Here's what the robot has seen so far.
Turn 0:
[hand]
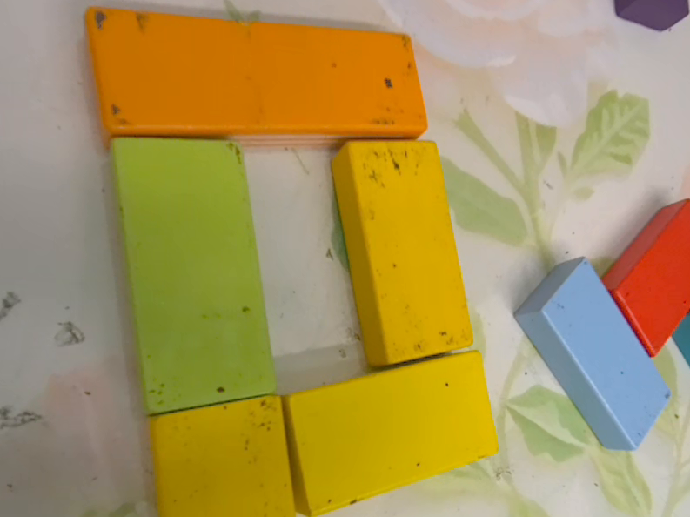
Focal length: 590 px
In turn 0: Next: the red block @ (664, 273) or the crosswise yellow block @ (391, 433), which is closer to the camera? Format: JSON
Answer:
{"answer": "crosswise yellow block"}
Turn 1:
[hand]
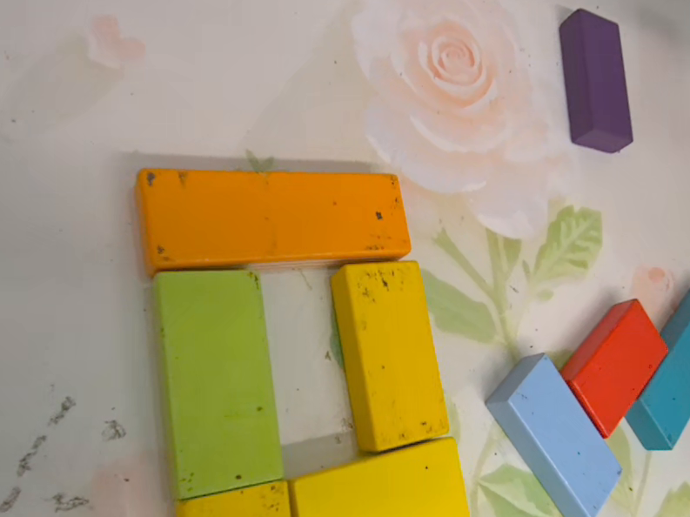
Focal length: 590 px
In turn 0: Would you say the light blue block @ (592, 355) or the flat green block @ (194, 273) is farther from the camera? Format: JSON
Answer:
{"answer": "light blue block"}
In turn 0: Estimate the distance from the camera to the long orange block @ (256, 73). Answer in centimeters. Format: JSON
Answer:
{"answer_cm": 15.2}
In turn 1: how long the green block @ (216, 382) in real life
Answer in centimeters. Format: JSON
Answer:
{"answer_cm": 6.1}
